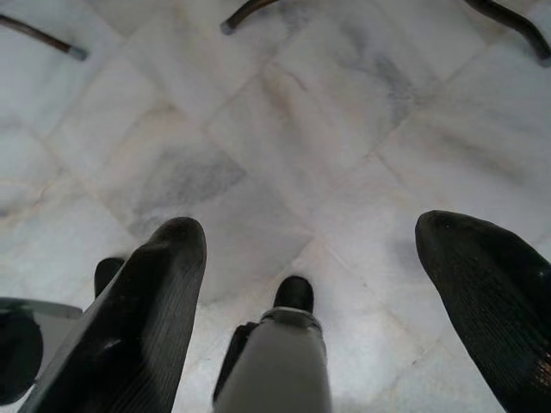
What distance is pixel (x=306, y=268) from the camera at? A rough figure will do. 64 cm
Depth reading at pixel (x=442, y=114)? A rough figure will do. 64 cm
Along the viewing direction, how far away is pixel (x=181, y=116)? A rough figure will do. 71 cm
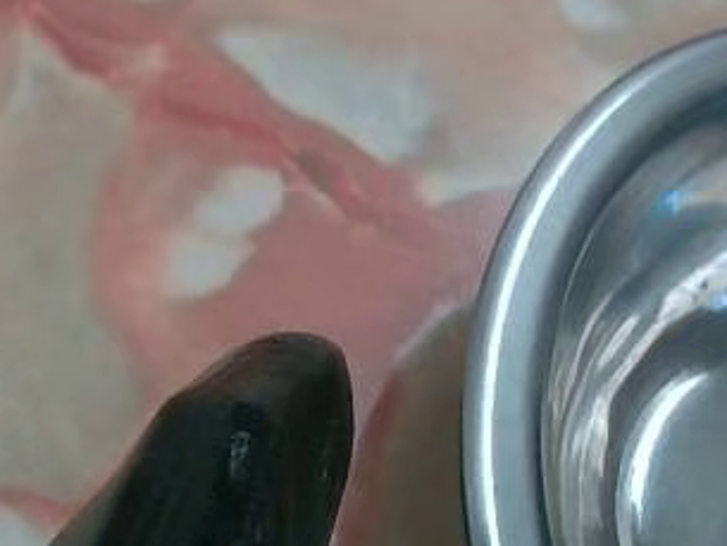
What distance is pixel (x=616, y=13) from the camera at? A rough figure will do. 19 cm
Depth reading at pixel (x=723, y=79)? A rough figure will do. 12 cm
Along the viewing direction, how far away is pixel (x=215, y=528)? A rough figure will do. 7 cm
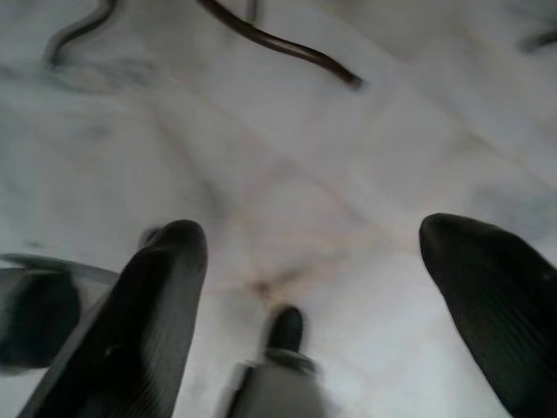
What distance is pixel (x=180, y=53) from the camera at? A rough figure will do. 80 cm
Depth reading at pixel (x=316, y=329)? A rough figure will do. 62 cm
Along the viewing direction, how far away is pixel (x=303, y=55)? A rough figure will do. 66 cm
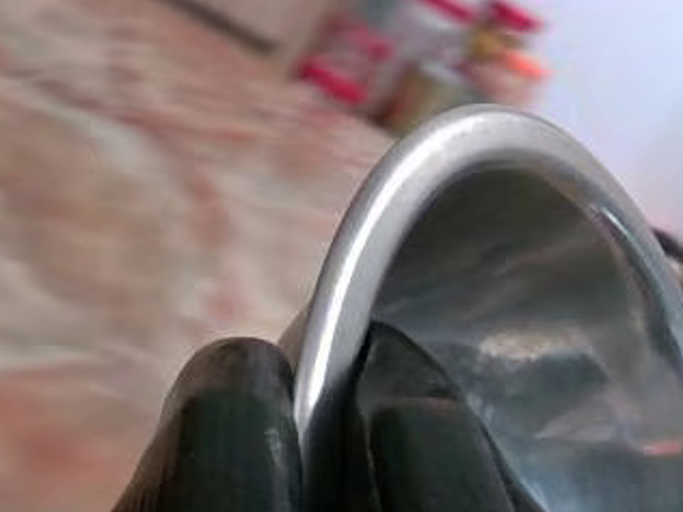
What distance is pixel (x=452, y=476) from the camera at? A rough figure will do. 7 cm
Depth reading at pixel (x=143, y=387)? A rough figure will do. 33 cm
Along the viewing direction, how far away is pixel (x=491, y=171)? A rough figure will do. 12 cm
